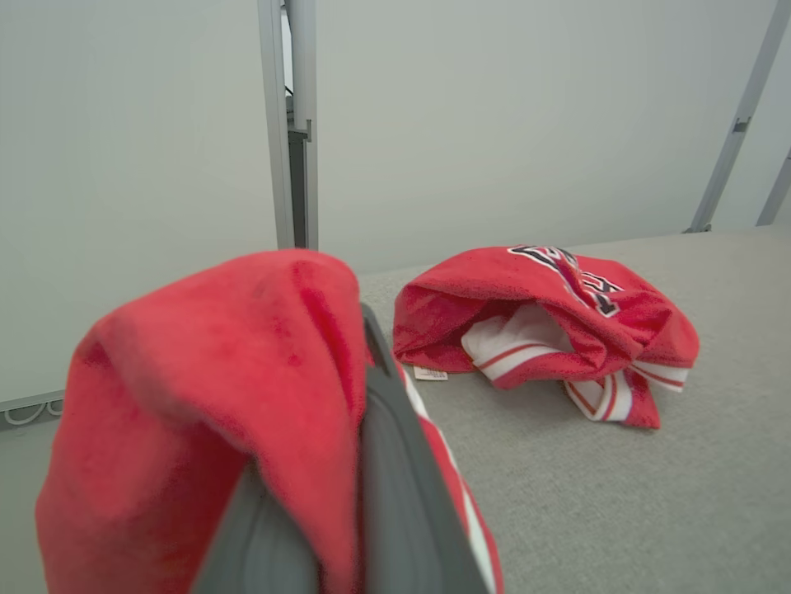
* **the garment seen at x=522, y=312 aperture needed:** 85 millimeters
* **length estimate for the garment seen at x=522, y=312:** 182 millimeters
